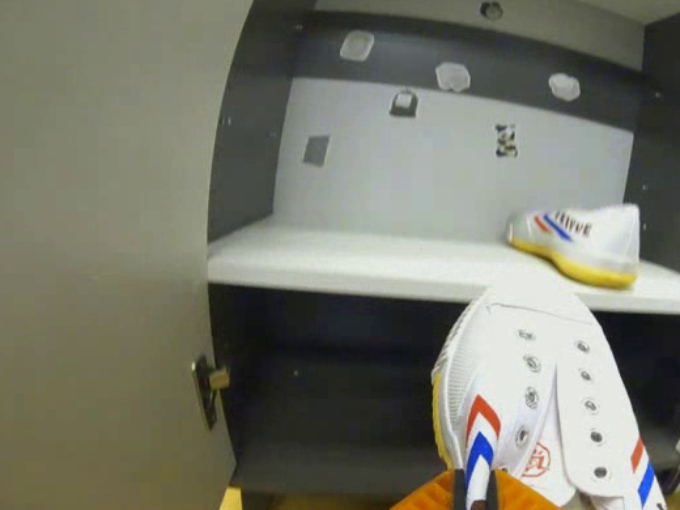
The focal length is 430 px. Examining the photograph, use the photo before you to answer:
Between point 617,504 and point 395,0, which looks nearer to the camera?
point 617,504

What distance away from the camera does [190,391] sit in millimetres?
244

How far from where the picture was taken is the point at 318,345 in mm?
536

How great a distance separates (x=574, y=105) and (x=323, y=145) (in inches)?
13.11

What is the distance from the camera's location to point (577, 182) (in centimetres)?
49.4

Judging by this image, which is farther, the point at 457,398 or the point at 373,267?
the point at 373,267

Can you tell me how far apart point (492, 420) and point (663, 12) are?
63.2 cm

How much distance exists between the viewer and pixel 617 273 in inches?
10.03

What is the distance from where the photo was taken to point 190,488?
21.5 centimetres

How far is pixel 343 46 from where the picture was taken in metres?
0.482

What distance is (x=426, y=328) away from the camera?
526 mm

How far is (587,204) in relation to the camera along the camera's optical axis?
50.0cm

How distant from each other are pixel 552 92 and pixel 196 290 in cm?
49.2

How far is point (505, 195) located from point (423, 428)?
34.0cm

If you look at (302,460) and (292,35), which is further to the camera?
(292,35)

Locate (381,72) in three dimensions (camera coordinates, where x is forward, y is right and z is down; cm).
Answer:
(48.7, 3.3, -25.9)

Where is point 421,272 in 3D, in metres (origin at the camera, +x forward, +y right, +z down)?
(0.281, 0.055, 0.013)

